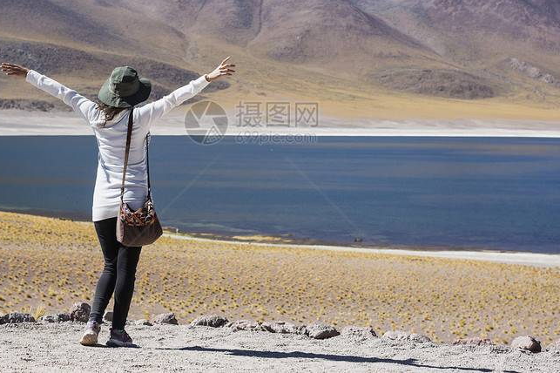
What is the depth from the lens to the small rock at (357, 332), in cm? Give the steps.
Edges: (341, 332), (376, 333)
True span across the line of sight ~ 37.3 cm
Span in the image = sqrt((376 - 341)**2 + (333 - 332)**2) = 35 px
Focal length ~ 730 px
Depth = focal length * true span / span in the image = 730 * 37.3 / 35 = 778.0 cm
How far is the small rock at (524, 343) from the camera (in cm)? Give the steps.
Edges: (512, 341), (541, 348)
True span across the line of sight ~ 29.8 cm
Span in the image = sqrt((541 - 512)**2 + (348 - 341)**2) = 30 px
Depth = focal length * true span / span in the image = 730 * 29.8 / 30 = 725.1 cm
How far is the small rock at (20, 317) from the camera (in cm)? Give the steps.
Edges: (7, 317), (34, 317)
True span across the line of sight ~ 25.5 cm
Span in the image = 34 - 7 = 27 px
Depth = focal length * true span / span in the image = 730 * 25.5 / 27 = 689.4 cm
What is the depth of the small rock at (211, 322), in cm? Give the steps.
Edges: (193, 320), (227, 322)
True span across the line of sight ~ 36.0 cm
Span in the image = sqrt((227 - 193)**2 + (322 - 320)**2) = 34 px
Depth = focal length * true span / span in the image = 730 * 36.0 / 34 = 772.9 cm
